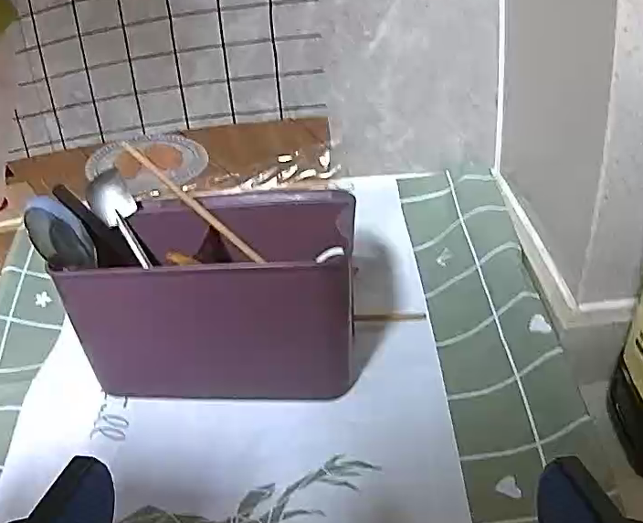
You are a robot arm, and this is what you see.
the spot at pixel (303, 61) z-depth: 44 cm
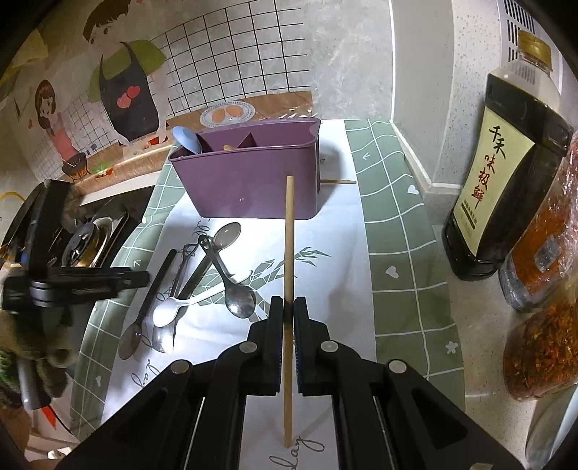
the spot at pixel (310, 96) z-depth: 33 cm
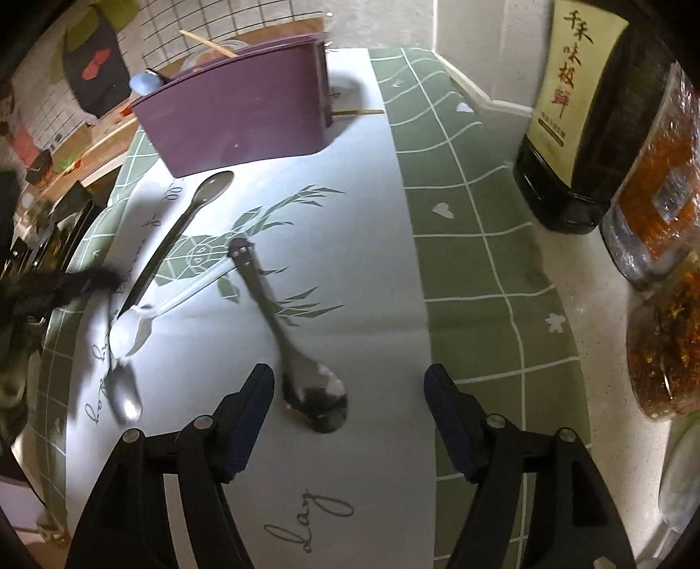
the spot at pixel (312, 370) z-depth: 13 cm
